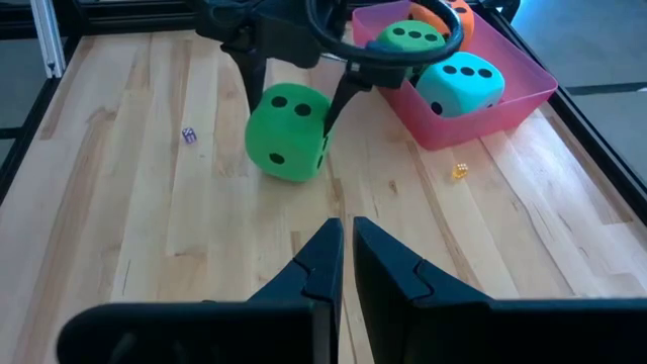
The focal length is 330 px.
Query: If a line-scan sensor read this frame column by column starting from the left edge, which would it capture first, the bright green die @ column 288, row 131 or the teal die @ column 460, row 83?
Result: The bright green die.
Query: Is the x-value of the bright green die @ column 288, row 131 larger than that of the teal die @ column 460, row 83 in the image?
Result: No.
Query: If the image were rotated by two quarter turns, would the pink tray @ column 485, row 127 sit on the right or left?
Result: Left.
